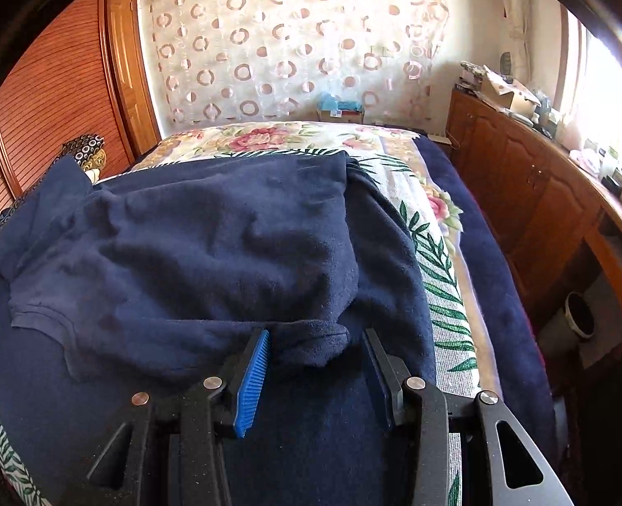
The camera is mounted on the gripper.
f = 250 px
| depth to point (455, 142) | 150.4 cm |
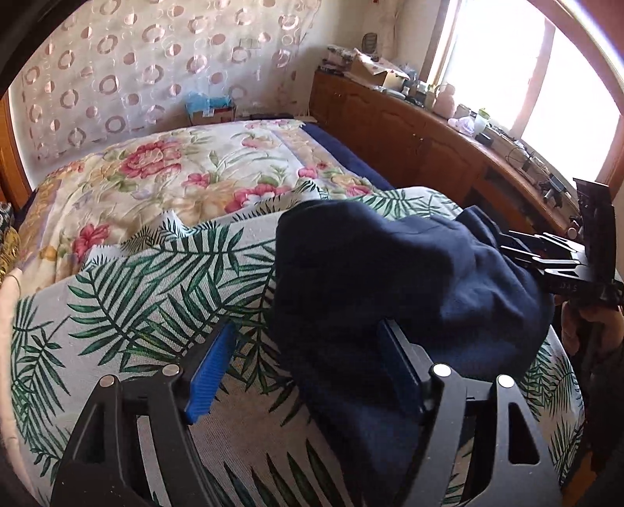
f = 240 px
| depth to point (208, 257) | 16.2 cm |
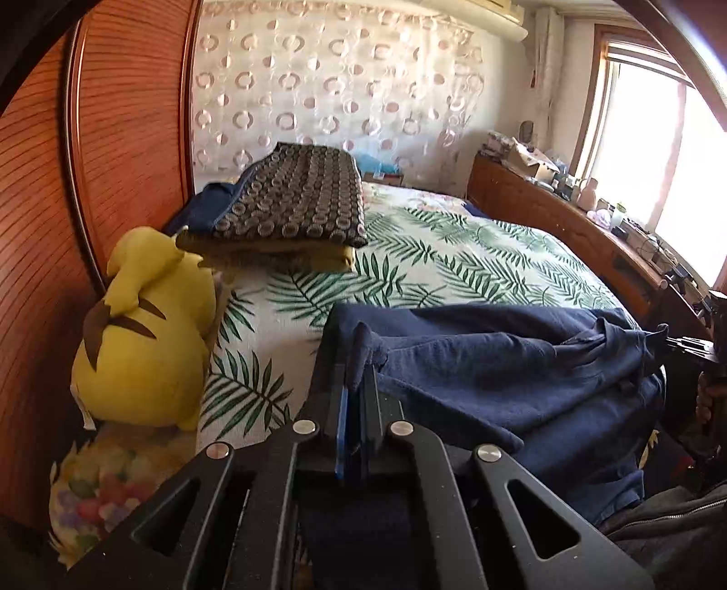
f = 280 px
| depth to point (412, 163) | 195.3 cm |
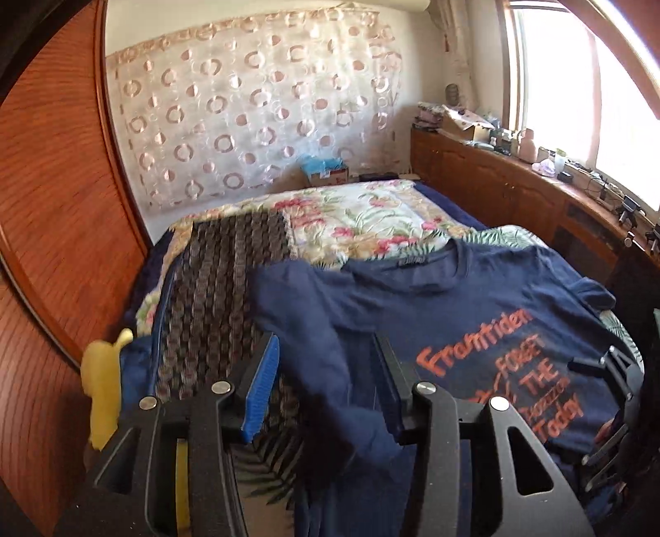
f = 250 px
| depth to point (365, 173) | 197.6 cm |
